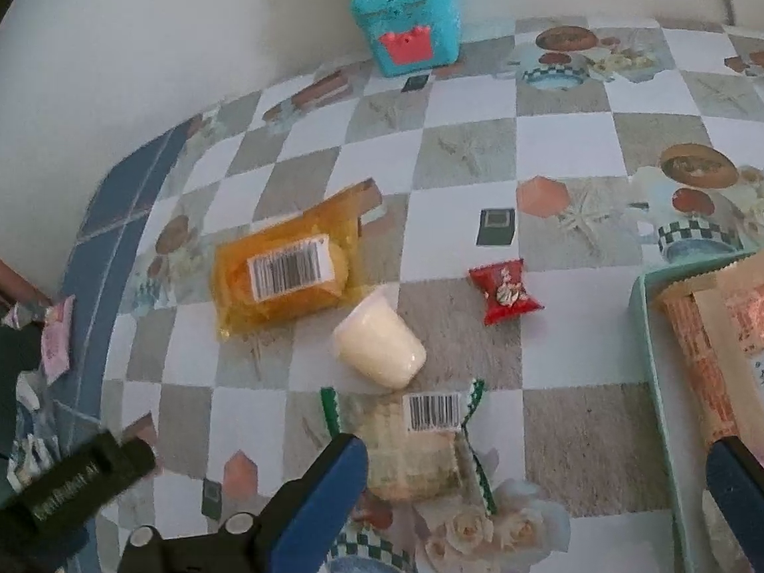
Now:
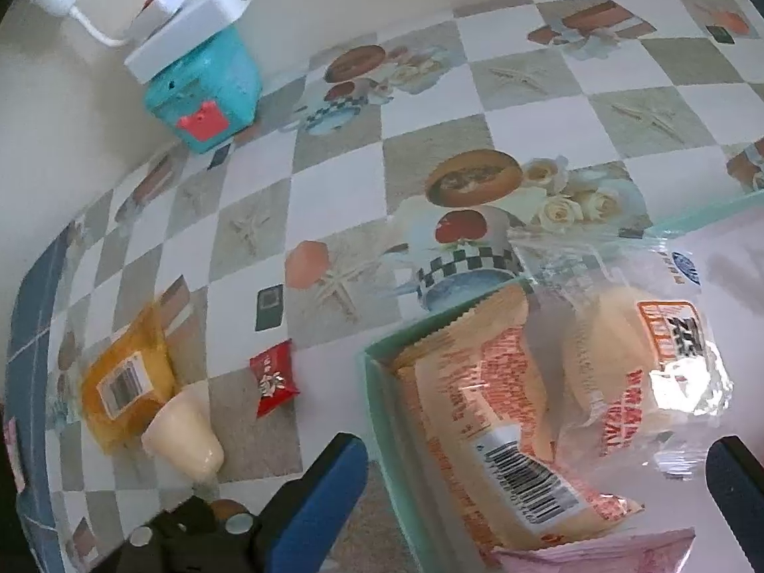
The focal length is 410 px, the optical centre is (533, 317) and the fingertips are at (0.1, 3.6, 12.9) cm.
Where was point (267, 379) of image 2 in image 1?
[508, 288]
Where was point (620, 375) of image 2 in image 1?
out of view
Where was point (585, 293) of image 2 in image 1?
out of view
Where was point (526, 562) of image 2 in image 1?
out of view
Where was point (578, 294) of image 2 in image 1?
out of view
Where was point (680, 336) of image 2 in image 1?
out of view
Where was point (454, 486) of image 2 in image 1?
[718, 402]
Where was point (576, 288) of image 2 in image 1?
out of view
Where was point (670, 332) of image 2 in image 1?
out of view
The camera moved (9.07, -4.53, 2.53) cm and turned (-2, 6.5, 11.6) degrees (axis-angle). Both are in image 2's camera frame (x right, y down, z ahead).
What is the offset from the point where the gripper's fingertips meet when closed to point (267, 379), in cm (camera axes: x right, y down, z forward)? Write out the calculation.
In image 1: (508, 288)
Lens distortion: too large to triangulate
Depth ≈ 16.4 cm
Right of the camera ≈ -12.7 cm
Down from the camera ≈ 3.0 cm
From the fingertips = (right, down, depth) - fingertips = (-12.7, 3.0, 16.4) - (0.1, 3.6, 12.9) = (-12.8, -0.6, 3.5) cm
Is that point where the fingertips would close? no
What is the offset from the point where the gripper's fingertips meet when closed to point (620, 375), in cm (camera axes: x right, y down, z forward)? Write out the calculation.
In image 1: out of view, so can't triangulate
Depth ≈ 12.3 cm
Right of the camera = (x - centre x) * depth / focal length = (620 - 533) * 12.3 / 410 = 2.6 cm
Down from the camera = (y - centre y) * depth / focal length = (375 - 317) * 12.3 / 410 = 1.7 cm
From the fingertips = (right, down, depth) - fingertips = (2.6, 1.7, 12.3) - (0.1, 3.6, 12.9) = (2.5, -1.9, -0.6) cm
Is that point where the fingertips would close? no
